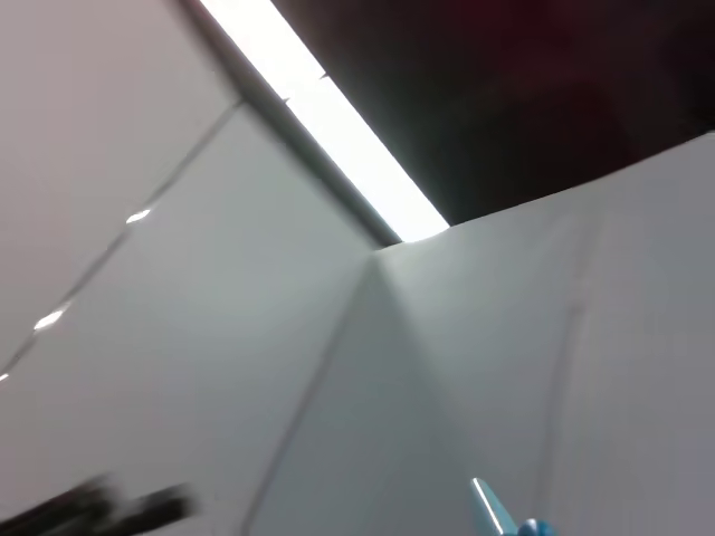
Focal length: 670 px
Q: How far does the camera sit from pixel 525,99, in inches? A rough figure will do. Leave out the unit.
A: 71
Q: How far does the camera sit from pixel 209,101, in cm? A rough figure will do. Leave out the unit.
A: 104
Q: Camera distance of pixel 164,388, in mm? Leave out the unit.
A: 867
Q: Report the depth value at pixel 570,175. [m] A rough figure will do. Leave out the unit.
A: 1.93
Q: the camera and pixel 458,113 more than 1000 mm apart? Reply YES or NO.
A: YES
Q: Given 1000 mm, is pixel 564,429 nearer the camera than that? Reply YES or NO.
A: YES
